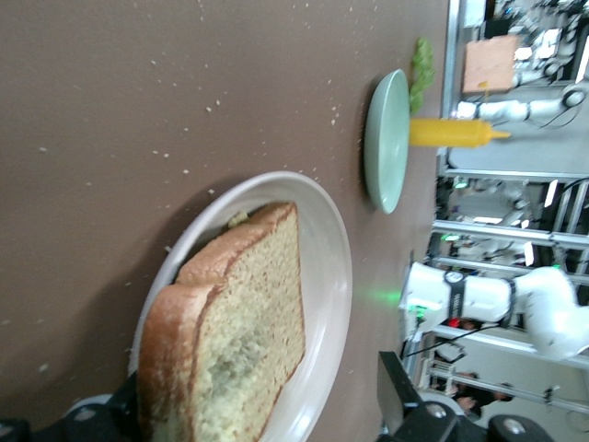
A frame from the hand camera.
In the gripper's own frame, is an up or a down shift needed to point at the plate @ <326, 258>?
up
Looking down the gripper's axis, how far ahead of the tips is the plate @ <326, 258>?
0.122 m
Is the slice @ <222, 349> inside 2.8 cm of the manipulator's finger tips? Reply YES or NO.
NO
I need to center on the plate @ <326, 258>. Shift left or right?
right
